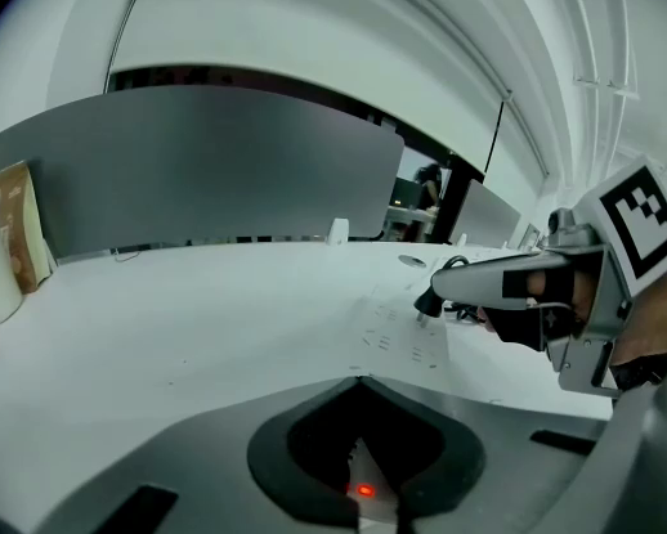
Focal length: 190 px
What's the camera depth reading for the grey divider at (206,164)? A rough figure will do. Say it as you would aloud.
Twenty-five centimetres
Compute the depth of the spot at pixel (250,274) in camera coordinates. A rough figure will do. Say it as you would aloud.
Twenty-six centimetres
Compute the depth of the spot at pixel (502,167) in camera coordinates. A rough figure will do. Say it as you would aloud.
One hundred four centimetres
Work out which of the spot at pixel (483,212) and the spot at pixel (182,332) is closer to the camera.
The spot at pixel (182,332)
